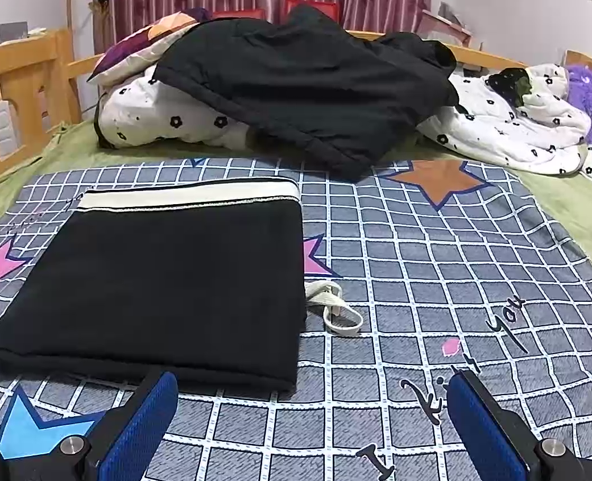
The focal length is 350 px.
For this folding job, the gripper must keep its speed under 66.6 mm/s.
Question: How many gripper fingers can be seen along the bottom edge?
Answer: There are two gripper fingers.

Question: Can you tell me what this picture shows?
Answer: A neatly folded black cloth item with a cream band lies on a grey checked bed cover with stars, with a rumpled dark garment and patterned bedding piled behind it.

Question: Has the spot at (321, 303) got more than 70 cm of space between it and the camera? (Y/N)
Answer: N

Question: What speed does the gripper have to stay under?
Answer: It has to stay under 66.6 mm/s.

Question: The spot at (158, 292) vs the spot at (236, 382): is the first one farther from the camera? (Y/N)
Answer: Y

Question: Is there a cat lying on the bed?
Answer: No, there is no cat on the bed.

